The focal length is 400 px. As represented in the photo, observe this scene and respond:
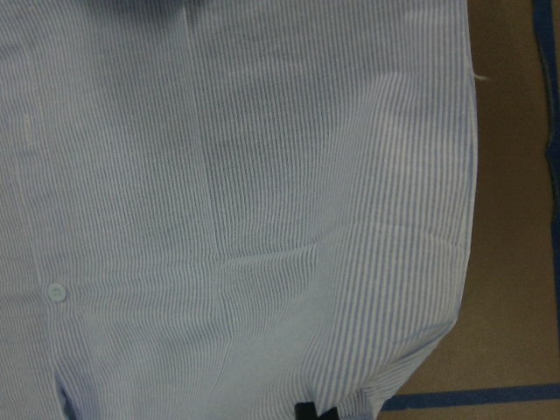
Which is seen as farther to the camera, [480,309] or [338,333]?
[480,309]

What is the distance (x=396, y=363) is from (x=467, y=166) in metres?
0.092

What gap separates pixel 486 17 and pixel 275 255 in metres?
0.173

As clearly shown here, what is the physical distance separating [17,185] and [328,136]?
7.87 inches

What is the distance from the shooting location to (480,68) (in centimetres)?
21.8

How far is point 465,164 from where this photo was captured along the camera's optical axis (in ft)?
0.602

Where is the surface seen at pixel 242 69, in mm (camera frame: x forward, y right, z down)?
(230, -22, -79)

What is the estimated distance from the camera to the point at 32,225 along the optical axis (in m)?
0.261

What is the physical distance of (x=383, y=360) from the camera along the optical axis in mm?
152

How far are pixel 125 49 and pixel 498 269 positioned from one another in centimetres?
25.2

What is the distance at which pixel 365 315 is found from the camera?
0.156 m

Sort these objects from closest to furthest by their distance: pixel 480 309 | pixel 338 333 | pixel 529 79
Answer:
pixel 338 333 → pixel 529 79 → pixel 480 309

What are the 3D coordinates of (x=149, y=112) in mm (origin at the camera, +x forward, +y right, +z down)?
(242, -79, -58)

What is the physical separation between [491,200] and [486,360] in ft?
0.315

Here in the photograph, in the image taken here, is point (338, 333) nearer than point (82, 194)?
Yes

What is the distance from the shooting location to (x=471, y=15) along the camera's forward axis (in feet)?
0.705

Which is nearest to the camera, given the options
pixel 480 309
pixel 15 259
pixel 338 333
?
pixel 338 333

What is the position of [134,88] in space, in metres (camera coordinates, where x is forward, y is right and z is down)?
(0.241, -0.088, -0.072)

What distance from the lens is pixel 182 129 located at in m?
0.240

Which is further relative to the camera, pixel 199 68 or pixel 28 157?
pixel 28 157

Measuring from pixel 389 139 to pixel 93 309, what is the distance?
8.25 inches

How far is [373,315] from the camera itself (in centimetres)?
15.5

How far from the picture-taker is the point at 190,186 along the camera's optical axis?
24.3 cm
